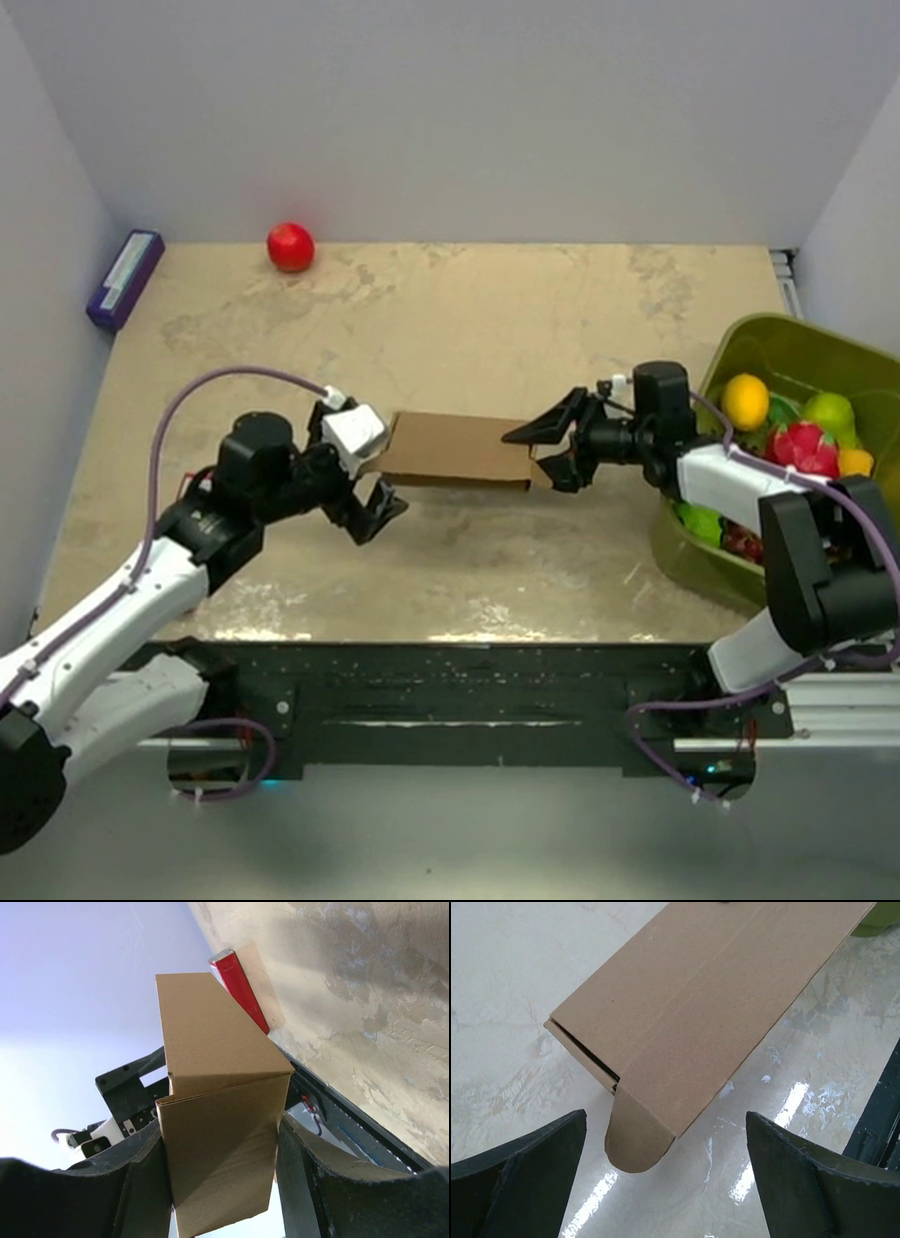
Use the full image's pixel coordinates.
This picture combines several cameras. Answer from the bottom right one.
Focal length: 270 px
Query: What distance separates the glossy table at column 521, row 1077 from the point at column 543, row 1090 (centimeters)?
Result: ~3.1 cm
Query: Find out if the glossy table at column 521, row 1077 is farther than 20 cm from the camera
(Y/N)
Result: Y
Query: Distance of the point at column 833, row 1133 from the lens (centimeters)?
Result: ~29.3 cm
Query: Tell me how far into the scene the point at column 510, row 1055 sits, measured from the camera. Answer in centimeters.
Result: ~31.7 cm
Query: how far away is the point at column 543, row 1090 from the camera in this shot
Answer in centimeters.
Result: ~30.5 cm
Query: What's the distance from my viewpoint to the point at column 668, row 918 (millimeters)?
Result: ~195 mm
